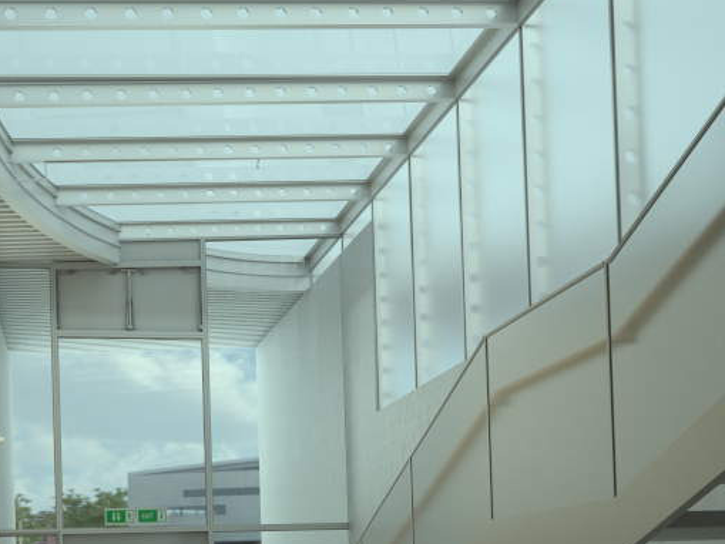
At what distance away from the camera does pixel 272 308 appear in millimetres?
16947

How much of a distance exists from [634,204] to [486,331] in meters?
3.04

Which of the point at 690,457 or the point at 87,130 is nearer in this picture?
the point at 690,457

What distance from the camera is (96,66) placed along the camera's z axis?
1150 centimetres

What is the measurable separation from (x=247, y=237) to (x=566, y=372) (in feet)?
38.6

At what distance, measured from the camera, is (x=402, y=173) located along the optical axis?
1448cm

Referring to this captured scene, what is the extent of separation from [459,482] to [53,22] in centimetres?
522

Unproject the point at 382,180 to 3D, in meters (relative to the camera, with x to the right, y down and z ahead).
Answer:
(0.24, -1.04, 15.26)

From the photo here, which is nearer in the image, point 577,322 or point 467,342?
point 577,322

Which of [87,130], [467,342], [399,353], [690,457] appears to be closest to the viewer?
[690,457]

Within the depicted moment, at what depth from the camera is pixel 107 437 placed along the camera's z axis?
16.0 m

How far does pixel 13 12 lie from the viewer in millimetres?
10263

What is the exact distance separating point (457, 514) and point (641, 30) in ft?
12.0

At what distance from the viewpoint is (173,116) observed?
12.9 meters

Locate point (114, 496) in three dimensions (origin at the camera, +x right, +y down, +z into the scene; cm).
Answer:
(-329, 293, 1579)

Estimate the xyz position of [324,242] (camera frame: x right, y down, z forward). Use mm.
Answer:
(-538, -360, 17363)

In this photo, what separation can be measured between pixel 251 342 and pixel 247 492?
80.8 inches

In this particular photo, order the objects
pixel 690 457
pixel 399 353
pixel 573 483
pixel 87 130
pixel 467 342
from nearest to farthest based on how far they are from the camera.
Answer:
pixel 690 457 → pixel 573 483 → pixel 467 342 → pixel 87 130 → pixel 399 353

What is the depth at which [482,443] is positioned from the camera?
668 centimetres

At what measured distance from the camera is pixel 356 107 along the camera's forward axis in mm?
13206

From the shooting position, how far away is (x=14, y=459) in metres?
15.6

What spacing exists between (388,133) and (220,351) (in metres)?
4.20
